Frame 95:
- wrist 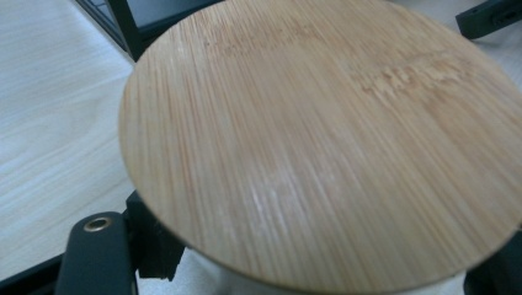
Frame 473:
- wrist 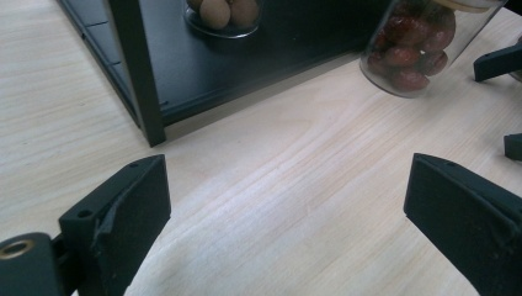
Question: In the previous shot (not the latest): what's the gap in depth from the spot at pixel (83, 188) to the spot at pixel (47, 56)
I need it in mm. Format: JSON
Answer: {"value_mm": 52}

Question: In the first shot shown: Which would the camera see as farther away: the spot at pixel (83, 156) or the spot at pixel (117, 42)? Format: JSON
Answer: {"value": "spot at pixel (117, 42)"}

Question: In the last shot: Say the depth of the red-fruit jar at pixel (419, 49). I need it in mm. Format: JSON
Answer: {"value_mm": 192}

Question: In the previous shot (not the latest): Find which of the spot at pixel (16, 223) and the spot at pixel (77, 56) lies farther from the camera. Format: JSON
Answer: {"value": "spot at pixel (77, 56)"}

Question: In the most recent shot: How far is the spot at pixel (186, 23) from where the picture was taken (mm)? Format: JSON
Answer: {"value_mm": 211}

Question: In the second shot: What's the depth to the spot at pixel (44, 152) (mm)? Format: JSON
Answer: {"value_mm": 140}

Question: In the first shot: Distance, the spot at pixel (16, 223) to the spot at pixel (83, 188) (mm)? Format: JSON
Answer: {"value_mm": 31}

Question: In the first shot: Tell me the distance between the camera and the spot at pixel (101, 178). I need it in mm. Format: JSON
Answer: {"value_mm": 137}

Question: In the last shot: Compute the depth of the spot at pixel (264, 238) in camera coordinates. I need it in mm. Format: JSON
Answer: {"value_mm": 133}

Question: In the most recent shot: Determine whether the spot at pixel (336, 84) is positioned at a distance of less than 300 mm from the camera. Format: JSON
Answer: {"value": true}

